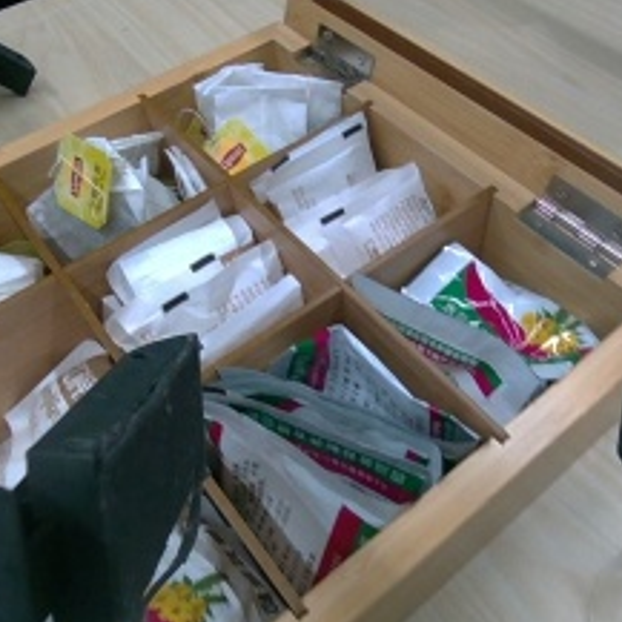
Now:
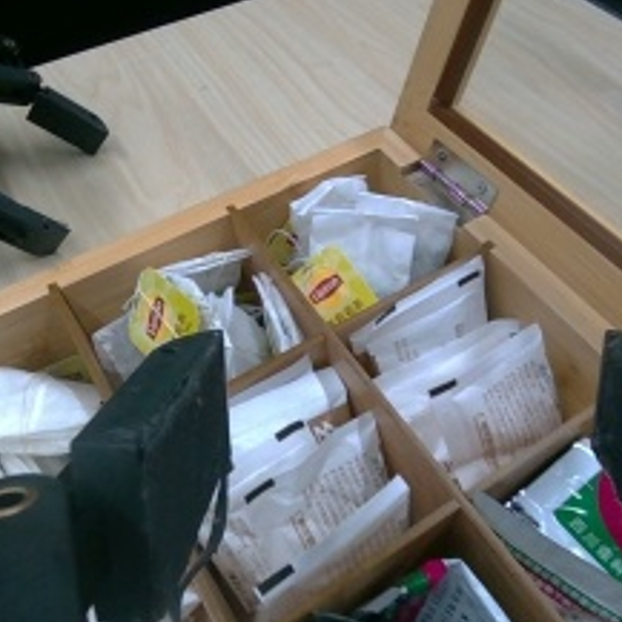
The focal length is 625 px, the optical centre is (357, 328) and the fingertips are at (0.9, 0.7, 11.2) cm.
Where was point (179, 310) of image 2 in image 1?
[94, 162]
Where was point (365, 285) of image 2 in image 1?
[265, 149]
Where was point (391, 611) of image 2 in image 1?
[284, 365]
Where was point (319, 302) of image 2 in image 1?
[228, 170]
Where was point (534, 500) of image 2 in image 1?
[414, 295]
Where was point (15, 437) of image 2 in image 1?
out of view
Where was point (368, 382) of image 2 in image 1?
[271, 225]
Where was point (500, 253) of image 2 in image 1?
[378, 108]
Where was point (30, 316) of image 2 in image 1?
out of view
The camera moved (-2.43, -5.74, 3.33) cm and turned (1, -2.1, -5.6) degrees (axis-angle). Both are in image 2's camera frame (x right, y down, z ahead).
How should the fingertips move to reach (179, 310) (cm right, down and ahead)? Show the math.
Same point in image 1: (94, 162)
Lens distortion: small
Corrected for the turn = (94, 162) rotated by (-1, 2.1, 5.6) degrees = (138, 153)
Shift in y = 153 - 310 = -157 px
Pixels from centre = 153 - 328 = -175 px
Depth = (focal length * move down - pixels from centre * move ahead) / shift = (625 * (-5.74) - (-175) * 3.33) / (-157) = (-3587.5 - (-582.75)) / (-157) = -3004.75 / (-157) = 19.1 cm
Right of the camera = (x - centre x) * depth / focal length = (179 - 357) * 19.1 / 625 = -5.4 cm
Down from the camera = (y - centre y) * depth / focal length = (310 - 328) * 19.1 / 625 = -0.6 cm
Offset = (right, down, depth) - fingertips = (-5.4, -0.6, 19.1) - (0.9, 0.7, 11.2) = (-6.3, -1.3, 7.9) cm
Would closing now pinch that exact spot? no
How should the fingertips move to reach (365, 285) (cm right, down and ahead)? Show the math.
Same point in image 1: (265, 149)
Lens distortion: small
Corrected for the turn = (265, 149) rotated by (-1, 2.1, 5.6) degrees = (306, 155)
Shift in y = 155 - 285 = -130 px
Pixels from centre = 155 - 328 = -173 px
Depth = (focal length * move down - pixels from centre * move ahead) / shift = (625 * (-5.74) - (-173) * 3.33) / (-130) = (-3587.5 - (-576.09)) / (-130) = -3011.41 / (-130) = 23.2 cm
Right of the camera = (x - centre x) * depth / focal length = (365 - 357) * 23.2 / 625 = 0.3 cm
Down from the camera = (y - centre y) * depth / focal length = (285 - 328) * 23.2 / 625 = -1.6 cm
Offset = (right, down, depth) - fingertips = (0.3, -1.6, 23.2) - (0.9, 0.7, 11.2) = (-0.6, -2.3, 12.0) cm
Would closing now pinch that exact spot? no
